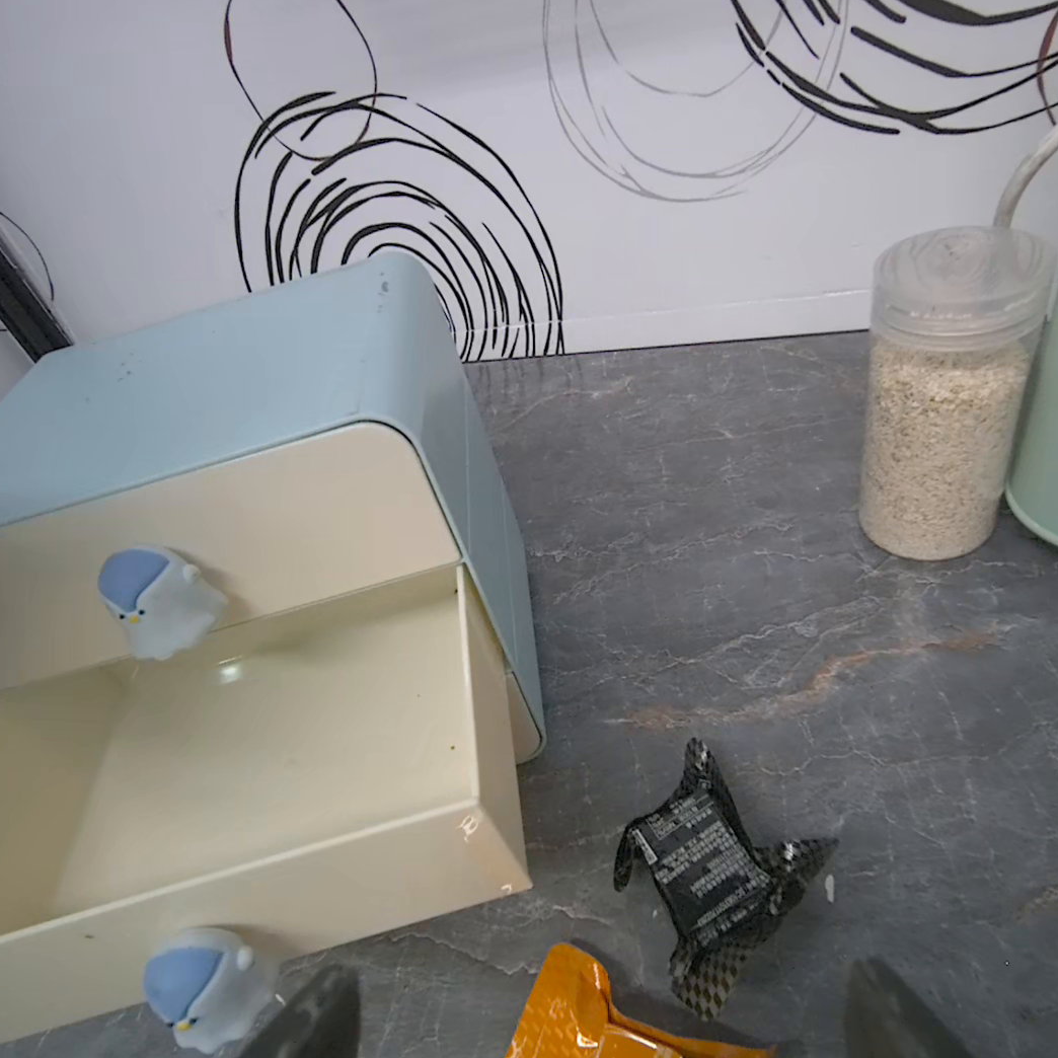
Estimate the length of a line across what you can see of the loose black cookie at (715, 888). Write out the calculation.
Real size ≈ 5.9 cm
Edges: (628, 825), (774, 932)
Apparent size = sqrt((774 - 628)^2 + (932 - 825)^2) = 181 px
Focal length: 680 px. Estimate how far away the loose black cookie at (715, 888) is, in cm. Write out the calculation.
Depth = focal length * real size / apparent size = 680 * 5.9 / 181 = 22.2 cm
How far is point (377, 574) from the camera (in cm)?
22.2
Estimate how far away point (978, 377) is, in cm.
26.9
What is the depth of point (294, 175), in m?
0.58
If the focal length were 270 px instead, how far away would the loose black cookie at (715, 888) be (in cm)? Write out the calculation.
Depth = focal length * real size / apparent size = 270 * 5.9 / 181 = 8.8 cm
